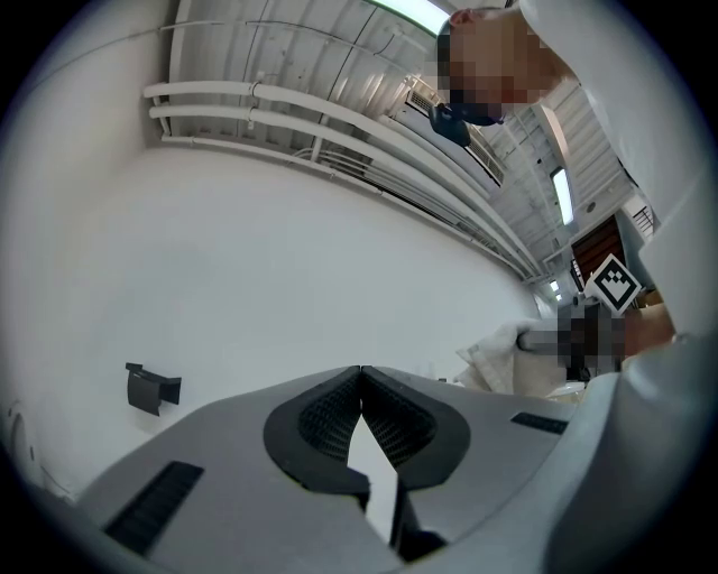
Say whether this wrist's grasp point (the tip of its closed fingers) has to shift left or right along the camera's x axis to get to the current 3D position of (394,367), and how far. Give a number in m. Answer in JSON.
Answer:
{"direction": "right", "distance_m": 0.186}

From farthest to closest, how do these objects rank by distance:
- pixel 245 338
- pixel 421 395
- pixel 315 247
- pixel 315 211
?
pixel 315 211
pixel 315 247
pixel 245 338
pixel 421 395

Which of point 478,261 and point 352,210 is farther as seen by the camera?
point 478,261

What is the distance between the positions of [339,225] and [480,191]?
5.497ft

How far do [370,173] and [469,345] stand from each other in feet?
5.756

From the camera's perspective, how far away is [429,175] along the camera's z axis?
4.563ft

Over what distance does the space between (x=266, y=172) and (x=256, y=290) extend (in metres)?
1.015

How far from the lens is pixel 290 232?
3.042 ft

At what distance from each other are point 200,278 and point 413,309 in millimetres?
1198

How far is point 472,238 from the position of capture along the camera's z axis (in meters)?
2.086

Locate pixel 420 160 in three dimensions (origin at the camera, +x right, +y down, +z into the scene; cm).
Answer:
(53.0, -106.2, 119.6)

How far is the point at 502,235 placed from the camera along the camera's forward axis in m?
2.044

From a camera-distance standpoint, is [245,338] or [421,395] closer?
[421,395]

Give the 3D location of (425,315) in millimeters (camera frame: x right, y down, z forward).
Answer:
(472, 209, 1115)

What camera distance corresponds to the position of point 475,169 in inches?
52.70

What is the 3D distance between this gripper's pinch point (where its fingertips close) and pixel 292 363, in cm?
65.9

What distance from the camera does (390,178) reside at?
57.04 inches

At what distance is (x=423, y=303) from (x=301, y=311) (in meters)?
0.835

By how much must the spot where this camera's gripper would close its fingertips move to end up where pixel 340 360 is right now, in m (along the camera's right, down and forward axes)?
(-0.087, 0.291, 0.625)

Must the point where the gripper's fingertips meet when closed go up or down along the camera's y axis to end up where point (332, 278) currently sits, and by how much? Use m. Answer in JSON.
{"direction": "up", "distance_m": 0.092}

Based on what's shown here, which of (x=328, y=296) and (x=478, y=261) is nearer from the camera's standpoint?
(x=328, y=296)

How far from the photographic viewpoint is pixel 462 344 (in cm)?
116.5

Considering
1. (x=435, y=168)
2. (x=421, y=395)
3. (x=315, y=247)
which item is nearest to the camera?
(x=421, y=395)

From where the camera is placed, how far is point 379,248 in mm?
1213

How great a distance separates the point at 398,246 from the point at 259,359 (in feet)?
3.951

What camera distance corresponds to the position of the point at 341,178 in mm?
1428

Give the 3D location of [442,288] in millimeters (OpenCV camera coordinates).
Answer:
(723, 26, 1351)
